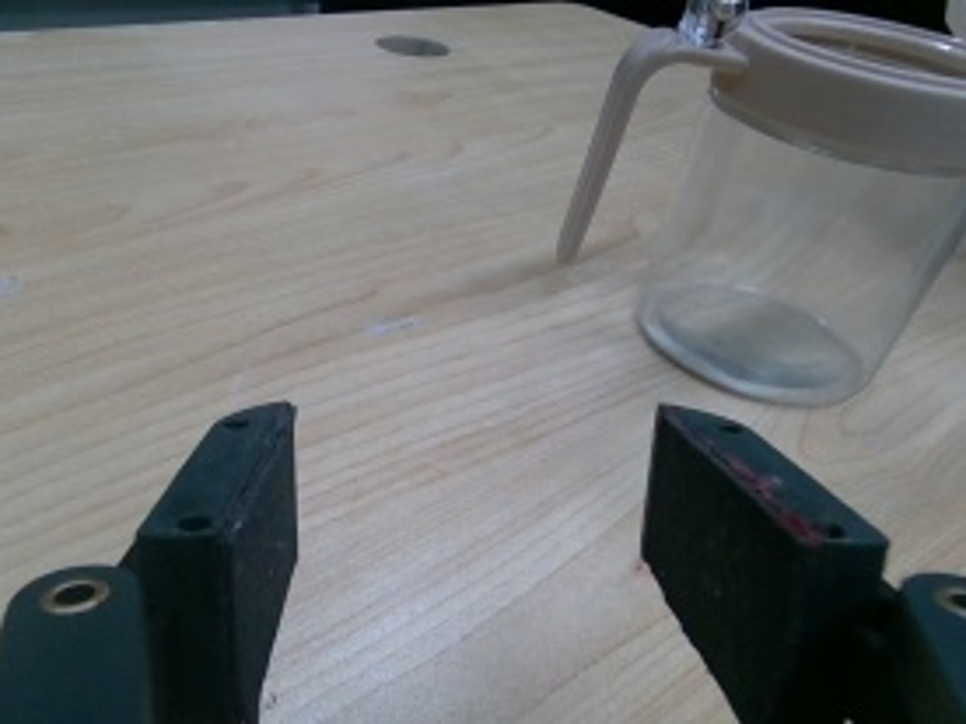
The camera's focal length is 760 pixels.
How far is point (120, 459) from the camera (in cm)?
18.4
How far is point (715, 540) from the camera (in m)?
0.085
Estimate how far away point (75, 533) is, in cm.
16.6
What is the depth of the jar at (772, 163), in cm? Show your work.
Actual span ≈ 10.3 cm
Edges: (619, 63), (935, 270)
Span in pixels = √((935 − 619)² + (270 − 63)²) = 378 px
Distance = focal length × actual span ÷ span in pixels = 760 × 10.3 ÷ 378 = 20.7 cm
